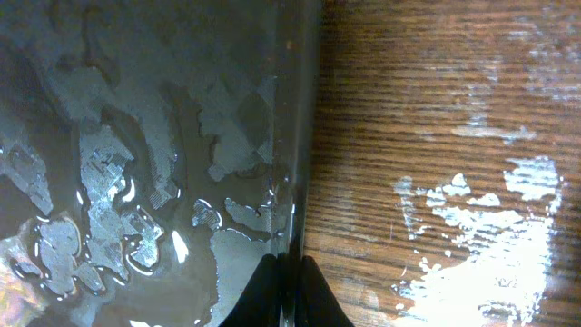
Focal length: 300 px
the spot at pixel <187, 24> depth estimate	82mm.
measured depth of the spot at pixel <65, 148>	109mm.
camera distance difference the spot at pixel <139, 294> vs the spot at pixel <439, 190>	46mm.
